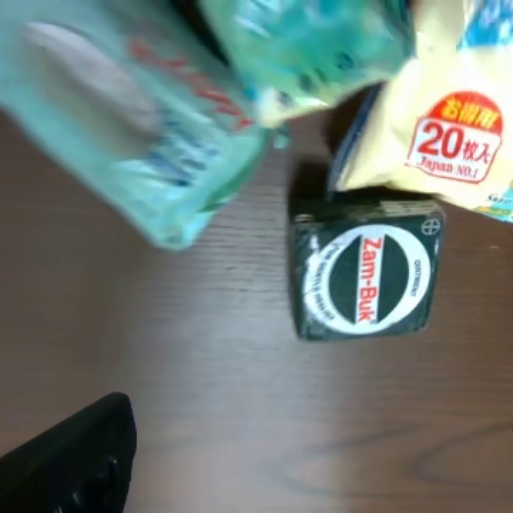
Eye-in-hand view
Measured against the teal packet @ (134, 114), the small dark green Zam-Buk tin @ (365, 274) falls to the right in the image.
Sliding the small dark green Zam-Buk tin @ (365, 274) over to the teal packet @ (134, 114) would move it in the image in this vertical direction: up.
